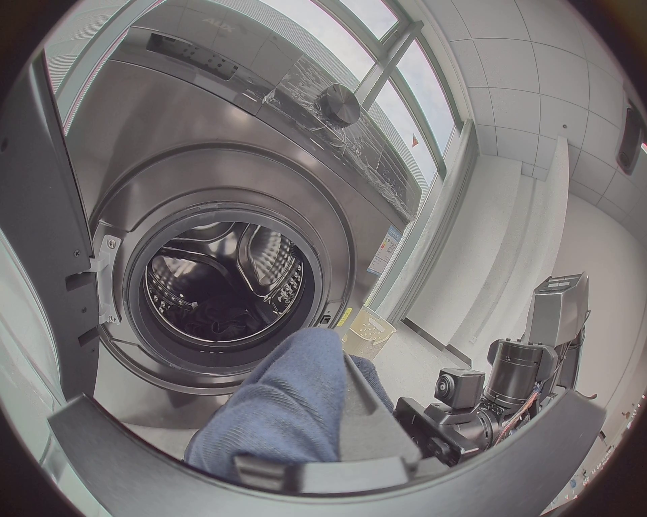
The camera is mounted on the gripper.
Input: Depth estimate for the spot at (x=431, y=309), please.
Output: 2025 mm.
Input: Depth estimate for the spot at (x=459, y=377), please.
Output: 95 mm.
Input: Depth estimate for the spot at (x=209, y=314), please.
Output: 360 mm.
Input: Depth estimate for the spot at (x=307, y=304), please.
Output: 332 mm.
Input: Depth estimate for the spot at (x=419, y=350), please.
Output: 1594 mm.
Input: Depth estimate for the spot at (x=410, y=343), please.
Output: 1691 mm.
